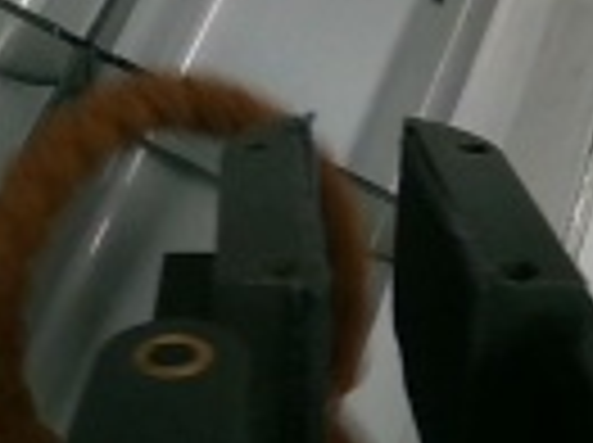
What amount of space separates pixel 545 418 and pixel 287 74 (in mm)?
91

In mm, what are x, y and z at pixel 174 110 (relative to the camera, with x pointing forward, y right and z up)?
(97, -12, 11)

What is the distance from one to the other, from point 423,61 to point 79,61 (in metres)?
0.06

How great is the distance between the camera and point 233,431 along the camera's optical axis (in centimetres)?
6.4

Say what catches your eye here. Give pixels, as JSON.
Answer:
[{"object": "orange-brown fuzzy ring", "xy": [56, 210]}]

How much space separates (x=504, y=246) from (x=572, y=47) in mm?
73

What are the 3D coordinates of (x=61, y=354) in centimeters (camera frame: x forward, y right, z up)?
(13.3, -3.2, -1.8)

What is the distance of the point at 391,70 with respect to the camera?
0.535 feet

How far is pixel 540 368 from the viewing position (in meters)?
0.08

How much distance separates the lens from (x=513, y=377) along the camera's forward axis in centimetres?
7.8

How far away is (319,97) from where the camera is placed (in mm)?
159

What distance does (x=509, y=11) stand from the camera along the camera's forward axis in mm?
173

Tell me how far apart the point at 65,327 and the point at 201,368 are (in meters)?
0.07

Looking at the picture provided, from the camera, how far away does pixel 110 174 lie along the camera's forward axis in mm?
146

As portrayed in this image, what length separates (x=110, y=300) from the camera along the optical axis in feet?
0.47
